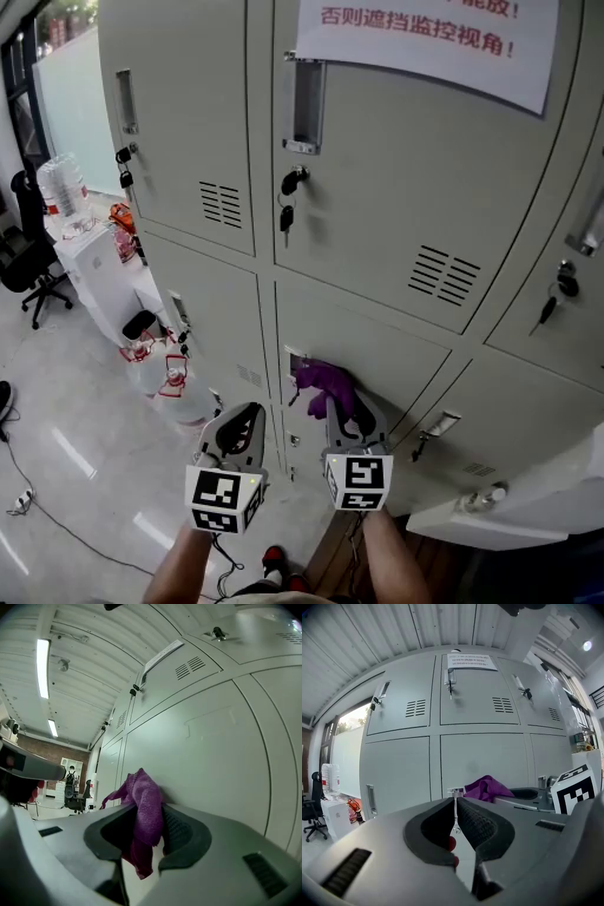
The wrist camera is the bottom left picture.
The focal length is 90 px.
Operator: The grey door at 215,758 is how far from the camera, in centimetres? Tell me briefly.
Robot: Roughly 8.3 centimeters from the viewpoint.
Operator: How far from the camera would you say the cloth at 145,812 is, in centimetres? Tell me briefly.
Robot: About 7.9 centimeters from the camera.
Operator: What depth does the camera see point 161,689 at, in centimetres? Tell me briefly.
Robot: About 19.3 centimeters.
Operator: How far away from the viewer does point 113,780 sit, in centimetres? Tell me briefly.
Robot: Looks like 25.2 centimeters.
Operator: Say the depth of point 200,697. (in centimetres) Tell me briefly.
Robot: Roughly 11.1 centimeters from the viewpoint.
Operator: how far away is point 224,709 from the camera in this shot
(in centimetres) Tell me briefly.
Robot: 8.4 centimeters, roughly.
Operator: Need depth of point 220,760 from the camera. (in centimetres) Tell me briefly.
Robot: Depth: 7.9 centimeters.
